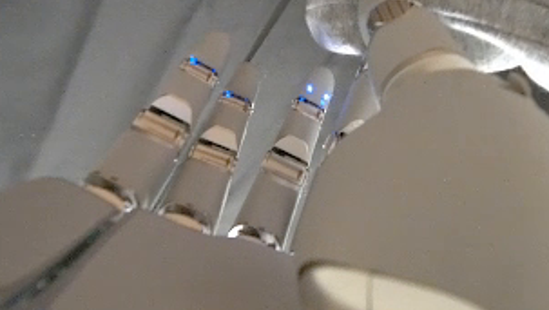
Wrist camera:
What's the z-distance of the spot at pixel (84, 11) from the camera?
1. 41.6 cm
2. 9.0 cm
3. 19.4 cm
1. 41.6 cm
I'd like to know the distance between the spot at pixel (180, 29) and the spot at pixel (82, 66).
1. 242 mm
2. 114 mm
2. 114 mm
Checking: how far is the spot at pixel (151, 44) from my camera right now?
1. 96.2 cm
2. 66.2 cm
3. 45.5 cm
3. 45.5 cm
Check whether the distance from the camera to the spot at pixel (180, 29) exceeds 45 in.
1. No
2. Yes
1. No
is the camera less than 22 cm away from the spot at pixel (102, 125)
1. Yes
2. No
2. No
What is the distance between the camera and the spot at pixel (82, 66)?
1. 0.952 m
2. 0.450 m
2. 0.450 m
